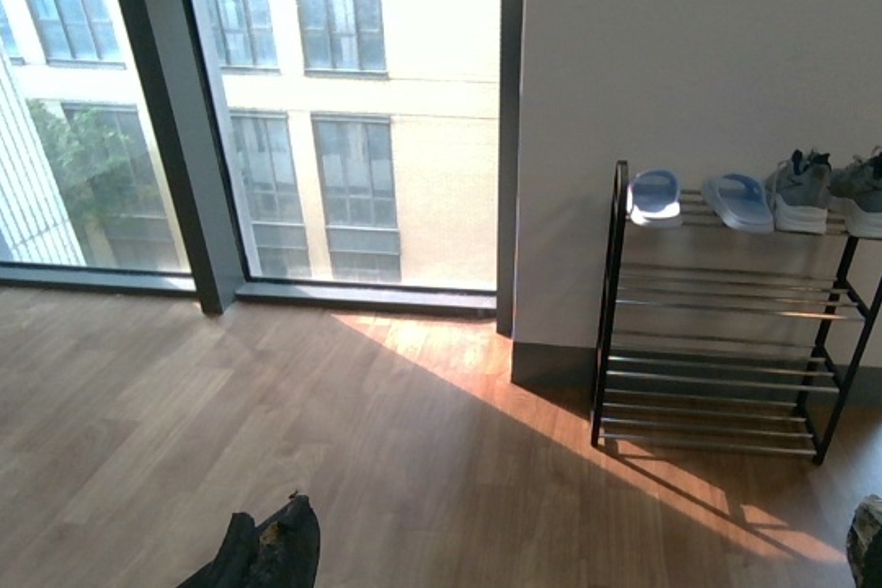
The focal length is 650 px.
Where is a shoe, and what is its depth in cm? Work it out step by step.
Position in the image: (866, 190)
Edge pixels: (861, 235), (877, 147)
Span in pixels = √((877 - 861)² + (235 - 147)²) = 89 px
Actual span ≈ 13.6 cm
Depth = focal length · actual span / span in pixels = 650 · 13.6 / 89 = 99.3 cm
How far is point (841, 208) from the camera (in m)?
1.03
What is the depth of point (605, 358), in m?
1.25
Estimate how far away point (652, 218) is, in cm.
106.0
